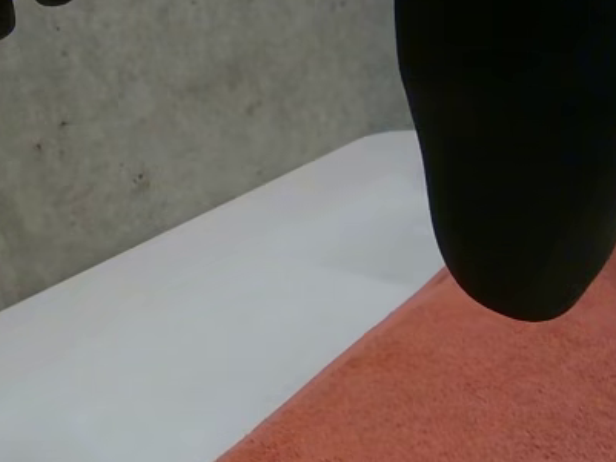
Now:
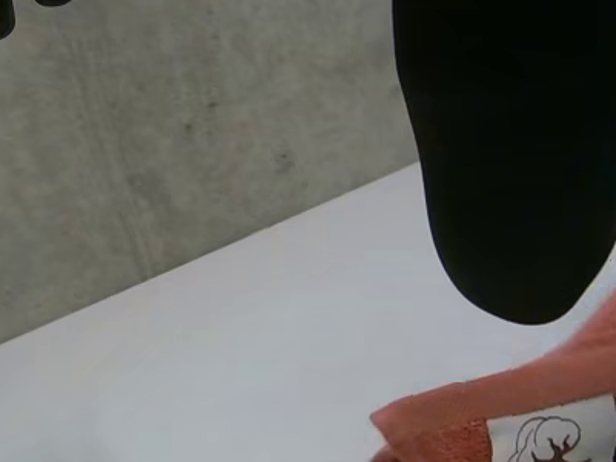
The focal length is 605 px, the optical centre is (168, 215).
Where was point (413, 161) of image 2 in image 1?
[275, 177]
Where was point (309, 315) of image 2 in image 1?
[164, 333]
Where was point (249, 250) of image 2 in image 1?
[107, 274]
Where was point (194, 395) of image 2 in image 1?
[38, 429]
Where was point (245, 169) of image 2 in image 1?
[101, 190]
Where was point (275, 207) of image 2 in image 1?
[135, 229]
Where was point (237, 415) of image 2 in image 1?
[83, 446]
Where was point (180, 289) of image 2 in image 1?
[33, 318]
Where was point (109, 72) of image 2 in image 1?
out of view
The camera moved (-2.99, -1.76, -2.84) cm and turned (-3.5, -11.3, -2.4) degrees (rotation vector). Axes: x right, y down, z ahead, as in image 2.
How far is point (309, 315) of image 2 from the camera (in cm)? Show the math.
Same point in image 1: (164, 333)
Lens distortion: small
With the camera's turn undone = (164, 333) rotated by (3.5, 11.3, 2.4) degrees = (280, 299)
Disparity in x = 280 − 309 = -29 px
Pixels from centre = 280 − 168 = 112 px
Depth = (focal length × move right − pixels from centre × move ahead) ÷ disparity = (605 × (-2.99) − 112 × (-2.84)) ÷ (-29) = (-1808.95 − (-318.08)) ÷ (-29) = -1490.87 ÷ (-29) = 51.4 cm
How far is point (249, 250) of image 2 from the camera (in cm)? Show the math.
Same point in image 1: (107, 274)
Lens distortion: small
With the camera's turn undone = (107, 274) rotated by (3.5, 11.3, 2.4) degrees = (225, 237)
Disparity in x = 225 − 249 = -24 px
Pixels from centre = 225 − 168 = 57 px
Depth = (focal length × move right − pixels from centre × move ahead) ÷ disparity = (605 × (-2.99) − 57 × (-2.84)) ÷ (-24) = (-1808.95 − (-161.88)) ÷ (-24) = -1647.07 ÷ (-24) = 68.6 cm
